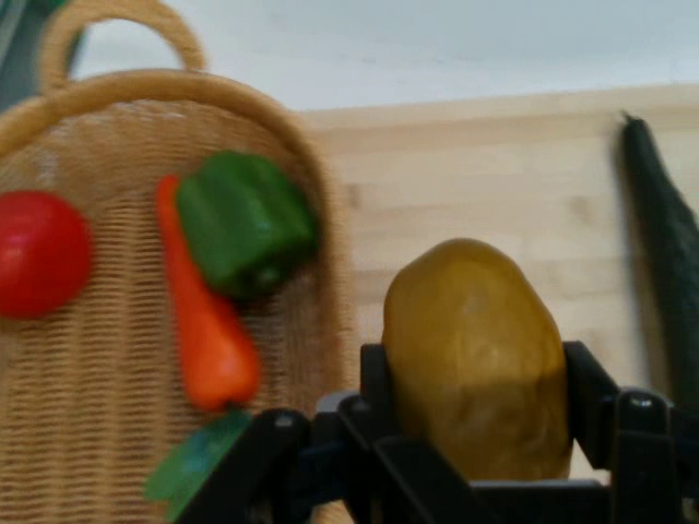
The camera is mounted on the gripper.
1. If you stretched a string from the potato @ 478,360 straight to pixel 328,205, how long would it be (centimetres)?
22.7 cm or so.
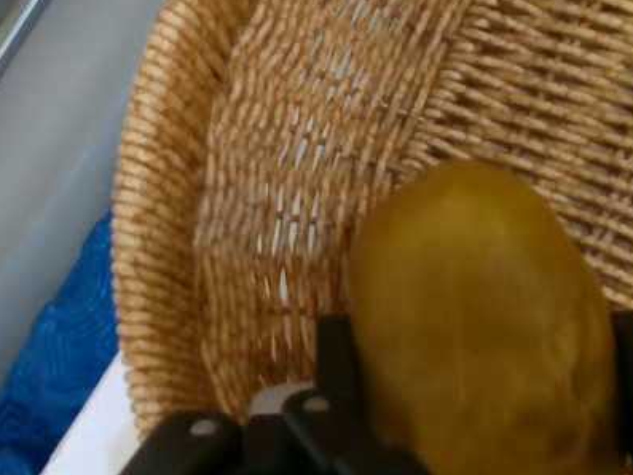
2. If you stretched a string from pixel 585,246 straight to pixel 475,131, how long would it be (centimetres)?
3.9 cm or so.
